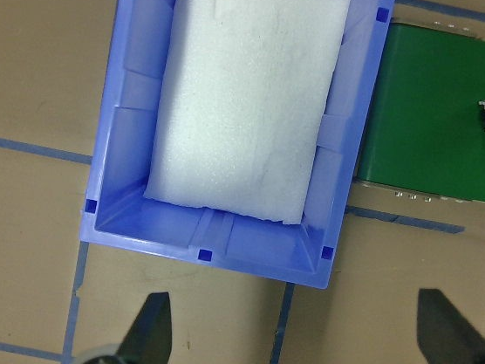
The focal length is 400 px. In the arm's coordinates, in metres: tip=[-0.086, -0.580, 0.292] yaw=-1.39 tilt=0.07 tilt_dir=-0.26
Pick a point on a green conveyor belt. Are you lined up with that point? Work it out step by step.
Green conveyor belt: at (426, 141)
Going straight down, the gripper lands at: (266, 198)
Error right in the picture ~ 0.152 m
Error up in the picture ~ 0.057 m
Picture right, in the arm's axes = (cos(yaw), sin(yaw)) = (cos(-1.39), sin(-1.39)) = (0.180, -0.984)
Picture up, in the arm's axes = (-sin(yaw), cos(yaw)) = (0.984, 0.180)
Move = error right * picture right + error up * picture up = 0.152 * (0.180, -0.984) + 0.057 * (0.984, 0.180) = (0.083, -0.139) m
Goal = tip + move = (-0.086, -0.580) + (0.083, -0.139) = (-0.003, -0.719) m
Distance to move = sqrt(0.083**2 + (-0.139)**2) = 0.162 m
Lined up (within 0.02 m)? 0.162 >= 0.02, so no
